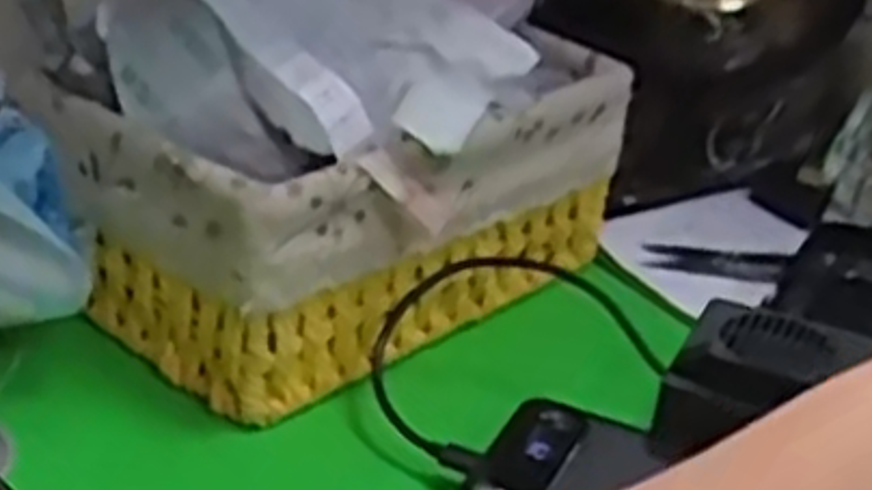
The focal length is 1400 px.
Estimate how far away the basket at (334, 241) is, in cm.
59.5
